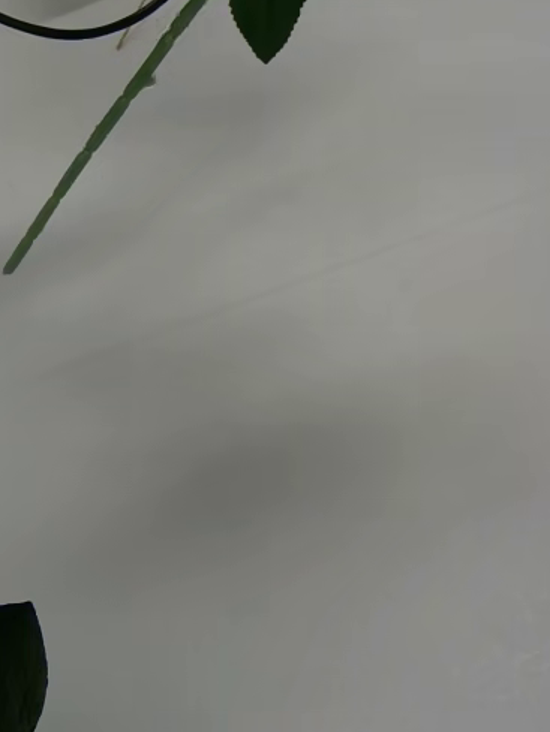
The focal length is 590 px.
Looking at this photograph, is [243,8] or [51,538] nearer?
[243,8]

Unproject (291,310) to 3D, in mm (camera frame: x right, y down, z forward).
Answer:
(12, -40, 422)

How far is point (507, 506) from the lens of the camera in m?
0.351

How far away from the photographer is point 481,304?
0.397 m

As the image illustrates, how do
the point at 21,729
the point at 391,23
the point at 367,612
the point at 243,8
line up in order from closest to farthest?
the point at 21,729
the point at 243,8
the point at 367,612
the point at 391,23

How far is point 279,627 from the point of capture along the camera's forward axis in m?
0.353

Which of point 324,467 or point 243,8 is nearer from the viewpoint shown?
point 243,8

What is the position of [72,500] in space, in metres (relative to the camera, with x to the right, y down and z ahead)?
(-0.135, 0.090, 0.403)

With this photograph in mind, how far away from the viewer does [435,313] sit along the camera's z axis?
40.1 centimetres

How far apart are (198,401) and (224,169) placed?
198 millimetres

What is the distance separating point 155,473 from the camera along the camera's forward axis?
39.9 cm

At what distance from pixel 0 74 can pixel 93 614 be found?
50.9 cm

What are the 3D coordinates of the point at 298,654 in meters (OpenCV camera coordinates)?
(0.014, 0.165, 0.346)

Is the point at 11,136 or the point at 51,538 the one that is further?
the point at 11,136

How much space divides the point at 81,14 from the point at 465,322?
1.638 feet

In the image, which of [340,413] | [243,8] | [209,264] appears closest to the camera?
[243,8]

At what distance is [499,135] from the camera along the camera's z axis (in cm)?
44.1

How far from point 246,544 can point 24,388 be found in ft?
0.666

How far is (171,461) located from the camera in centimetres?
39.9

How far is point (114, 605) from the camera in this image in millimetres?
375

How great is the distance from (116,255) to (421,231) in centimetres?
23.8

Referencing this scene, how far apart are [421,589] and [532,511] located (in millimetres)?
80

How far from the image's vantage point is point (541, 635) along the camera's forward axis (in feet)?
1.071
